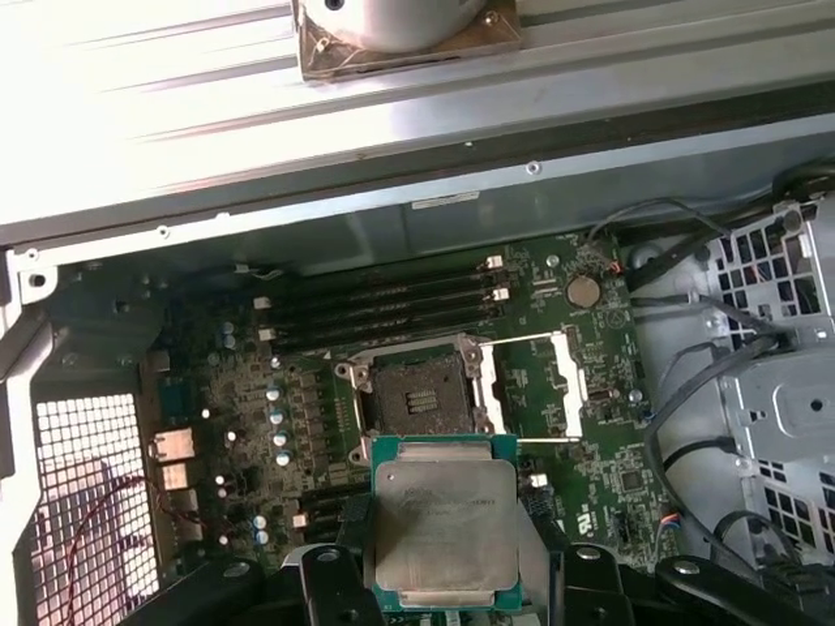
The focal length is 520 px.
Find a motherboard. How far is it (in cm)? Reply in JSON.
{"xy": [505, 338], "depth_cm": 33.2}
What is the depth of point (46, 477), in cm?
22.2
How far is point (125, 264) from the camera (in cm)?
24.7
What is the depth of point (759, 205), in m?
0.308
